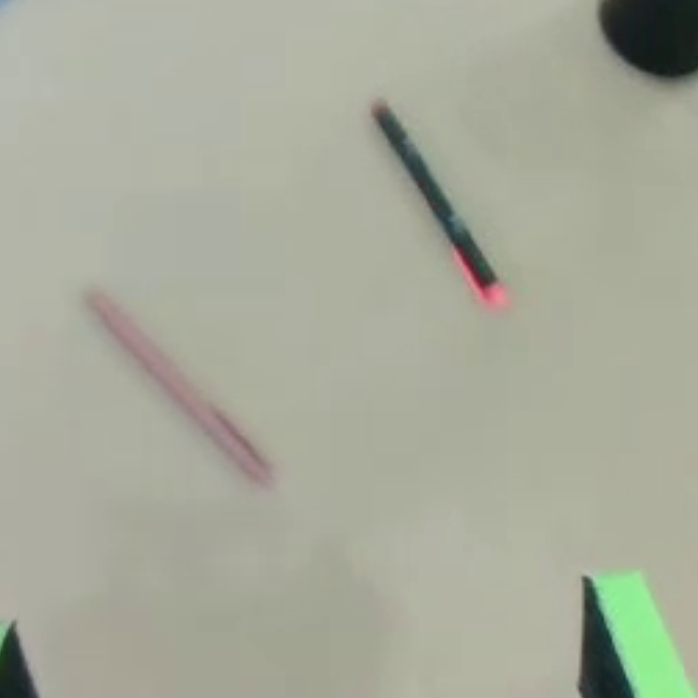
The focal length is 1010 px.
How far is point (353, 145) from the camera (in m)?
0.563
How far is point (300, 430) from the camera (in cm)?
52.6
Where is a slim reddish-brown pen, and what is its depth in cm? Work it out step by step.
Location: (114, 319)
Edges: (88, 293), (269, 480)
Apparent size = √((269 - 88)² + (480 - 293)²) = 260 px
Actual size ≈ 14.1 cm
Distance = focal length · actual size / apparent size = 1010 · 14.1 / 260 = 54.8 cm
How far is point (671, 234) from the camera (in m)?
0.554
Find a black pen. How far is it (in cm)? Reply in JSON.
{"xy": [472, 264], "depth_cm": 54.1}
